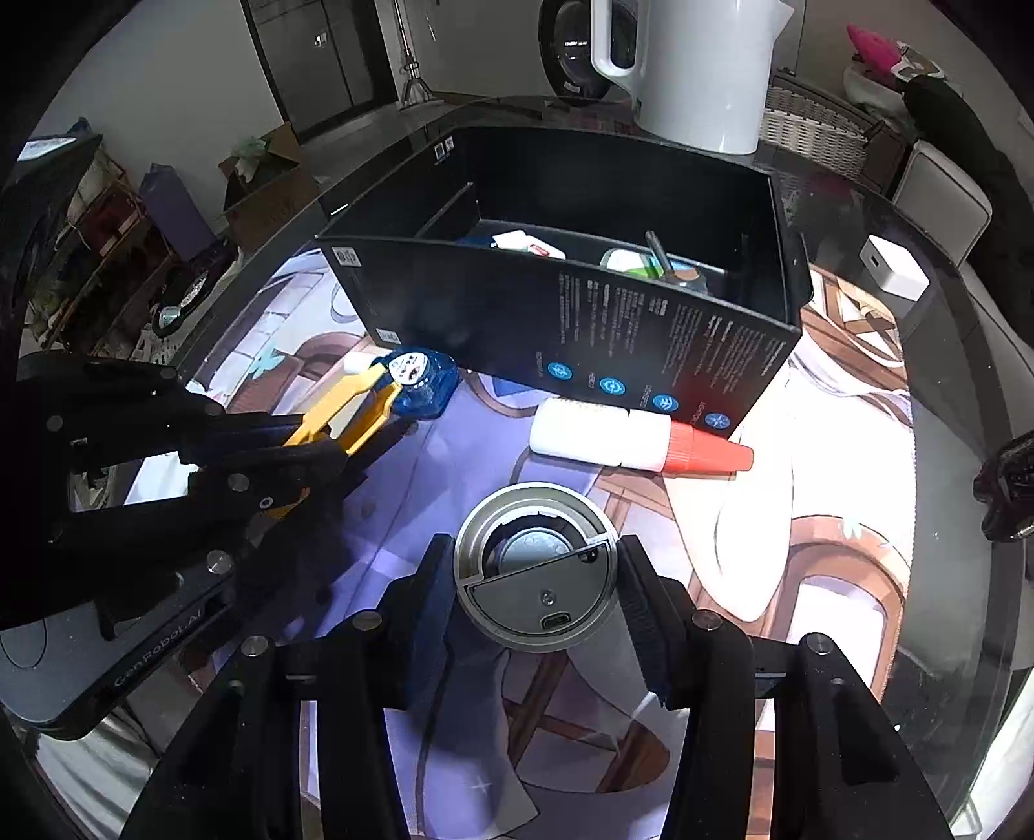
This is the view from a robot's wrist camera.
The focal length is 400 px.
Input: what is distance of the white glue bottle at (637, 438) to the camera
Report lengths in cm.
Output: 13.8 cm.
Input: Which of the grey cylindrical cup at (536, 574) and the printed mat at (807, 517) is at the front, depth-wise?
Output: The grey cylindrical cup.
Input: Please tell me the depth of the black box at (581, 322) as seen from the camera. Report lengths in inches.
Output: 4.8 in.
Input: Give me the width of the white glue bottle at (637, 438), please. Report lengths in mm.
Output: 21 mm.
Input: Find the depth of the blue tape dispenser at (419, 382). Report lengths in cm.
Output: 15.6 cm.
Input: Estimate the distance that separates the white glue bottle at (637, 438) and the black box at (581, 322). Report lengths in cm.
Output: 4.5 cm.
